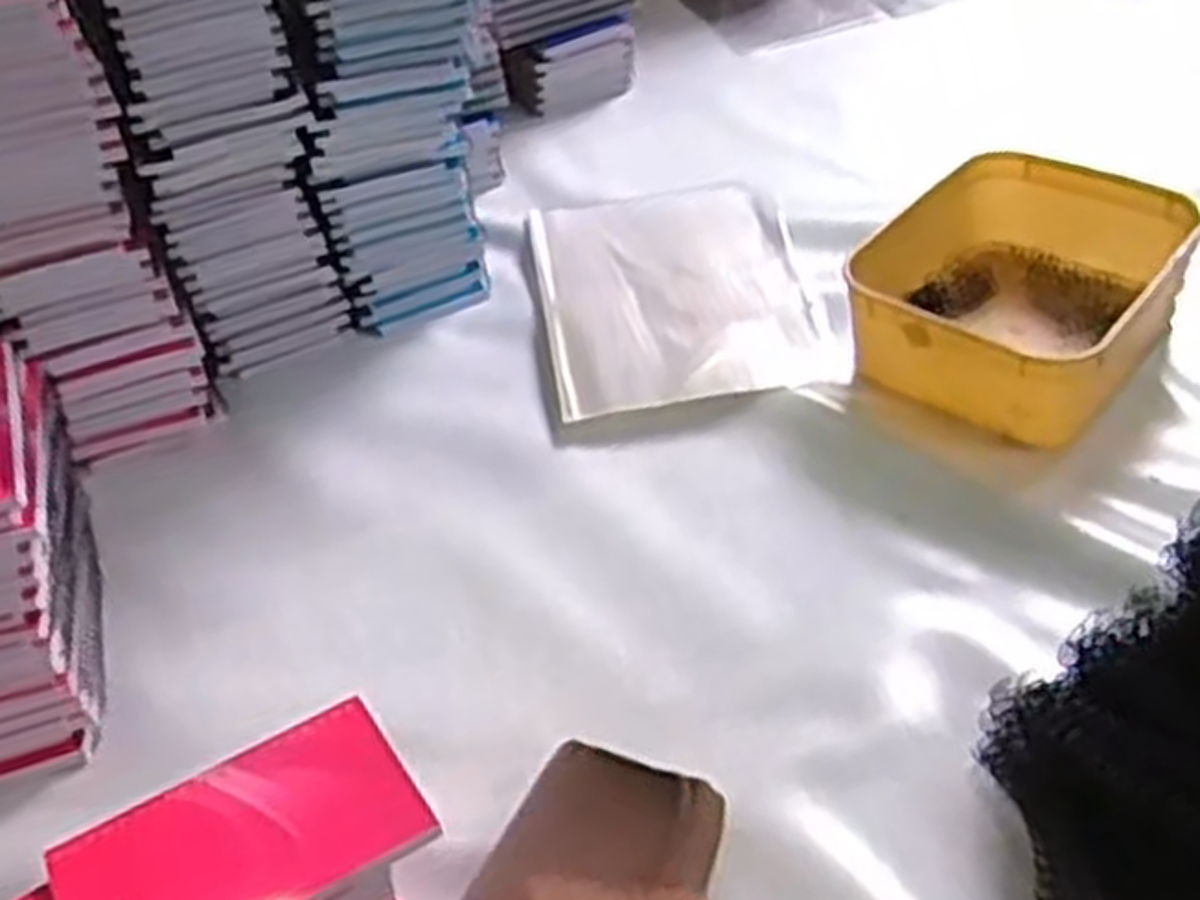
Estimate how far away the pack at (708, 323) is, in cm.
89.3
